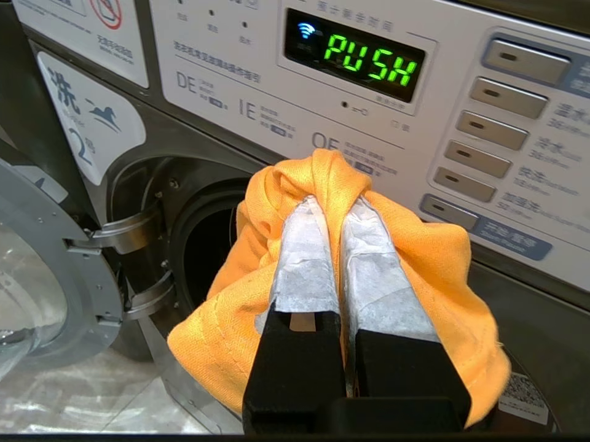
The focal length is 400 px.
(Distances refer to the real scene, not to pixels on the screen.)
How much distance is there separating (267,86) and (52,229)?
0.352 m

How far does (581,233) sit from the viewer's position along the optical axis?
0.179m

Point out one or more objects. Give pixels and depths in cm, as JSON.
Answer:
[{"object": "panel display", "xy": [370, 58], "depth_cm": 17.9}]

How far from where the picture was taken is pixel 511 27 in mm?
143

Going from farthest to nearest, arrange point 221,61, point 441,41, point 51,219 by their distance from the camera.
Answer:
point 51,219
point 221,61
point 441,41

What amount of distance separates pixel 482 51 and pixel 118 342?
1.038 meters

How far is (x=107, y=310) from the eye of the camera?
0.551 meters

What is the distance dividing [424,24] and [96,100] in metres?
0.286

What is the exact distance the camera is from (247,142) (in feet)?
0.848

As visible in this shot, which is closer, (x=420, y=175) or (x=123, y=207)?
(x=420, y=175)

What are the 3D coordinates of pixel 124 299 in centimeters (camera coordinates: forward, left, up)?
(54.6, 23.5, -10.9)

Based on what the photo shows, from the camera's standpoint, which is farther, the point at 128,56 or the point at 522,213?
the point at 128,56

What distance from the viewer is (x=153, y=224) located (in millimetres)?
507

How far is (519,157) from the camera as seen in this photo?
0.173 m

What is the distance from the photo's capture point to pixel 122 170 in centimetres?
41.3

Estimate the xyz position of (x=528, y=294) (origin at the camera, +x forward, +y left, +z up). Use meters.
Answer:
(0.217, -0.129, -0.041)

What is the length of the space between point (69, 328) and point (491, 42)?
0.632m

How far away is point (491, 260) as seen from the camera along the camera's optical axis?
215mm
